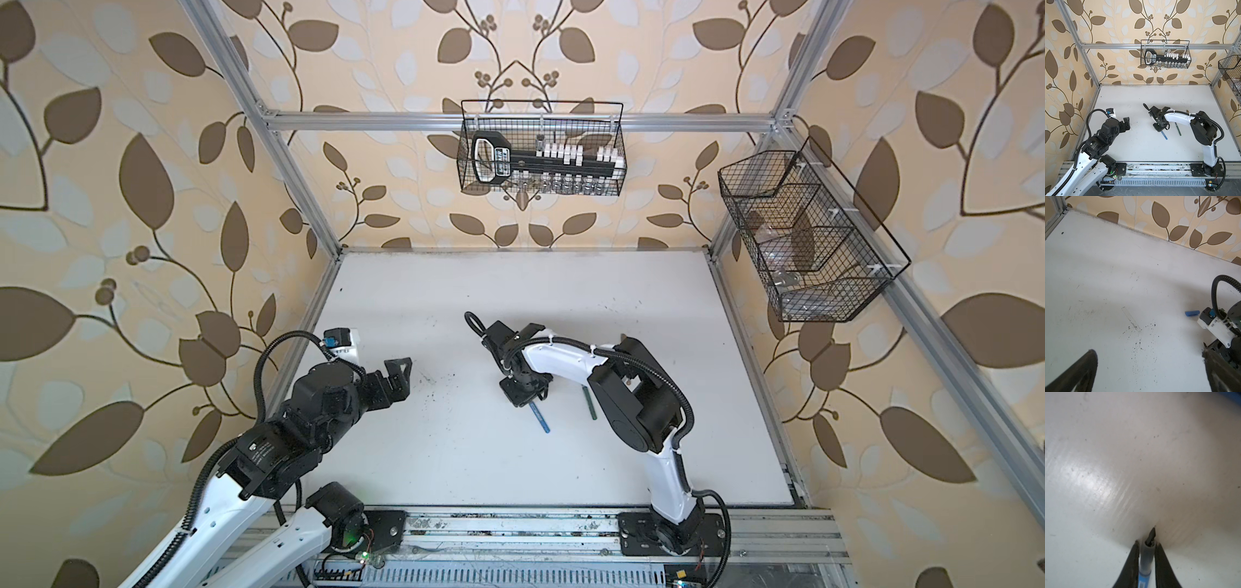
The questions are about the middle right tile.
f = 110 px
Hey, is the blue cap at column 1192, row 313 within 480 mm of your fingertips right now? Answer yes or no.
yes
